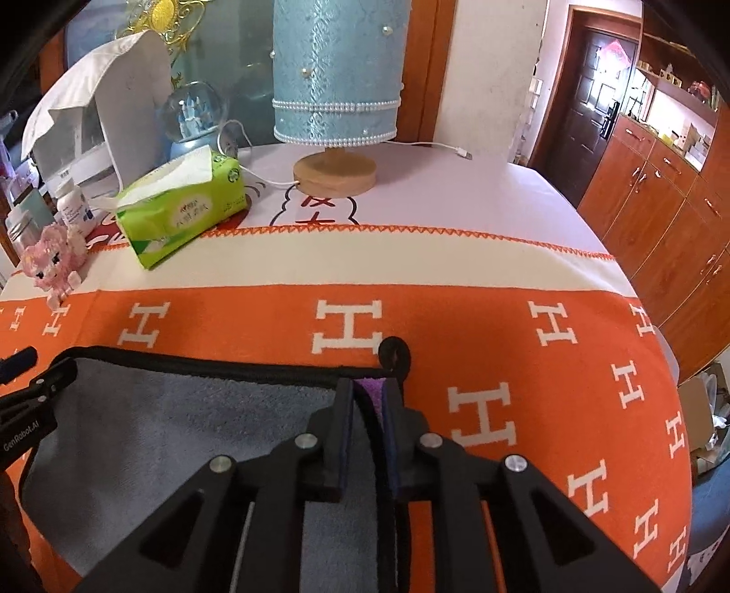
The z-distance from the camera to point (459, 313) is 202 millimetres.
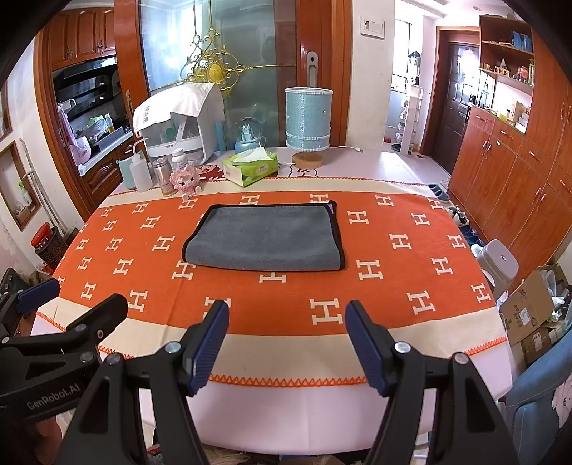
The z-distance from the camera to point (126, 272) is 382 millimetres.
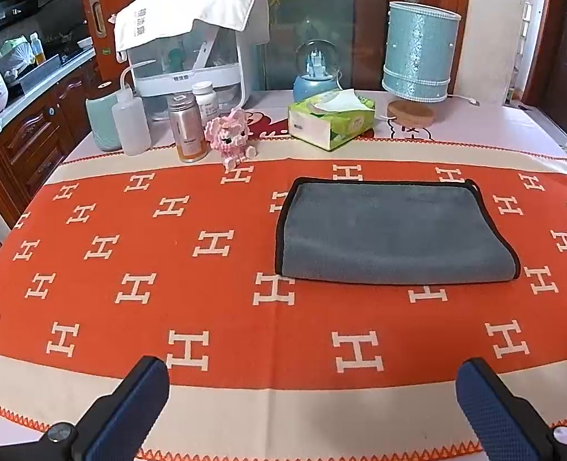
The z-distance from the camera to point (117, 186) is 552 millimetres.
